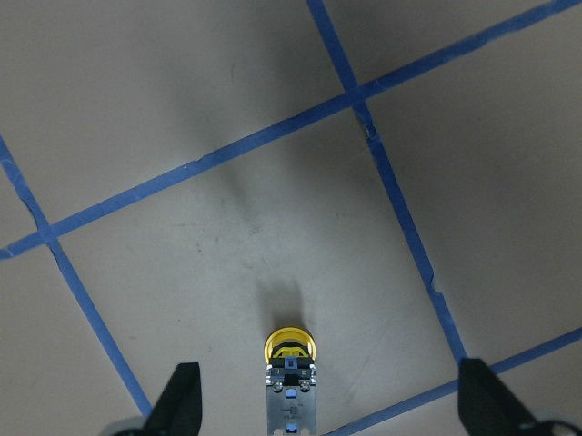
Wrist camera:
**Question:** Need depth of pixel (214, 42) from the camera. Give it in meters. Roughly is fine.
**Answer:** 0.28 m

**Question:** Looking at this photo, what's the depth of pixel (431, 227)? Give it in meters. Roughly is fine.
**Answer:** 0.31 m

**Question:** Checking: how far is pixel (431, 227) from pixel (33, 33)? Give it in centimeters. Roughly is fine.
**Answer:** 31 cm

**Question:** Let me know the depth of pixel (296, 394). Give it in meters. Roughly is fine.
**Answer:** 0.25 m

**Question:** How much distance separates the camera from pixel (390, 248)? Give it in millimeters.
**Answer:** 313 mm

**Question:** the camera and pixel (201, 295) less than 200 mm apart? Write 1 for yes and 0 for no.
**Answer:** 0

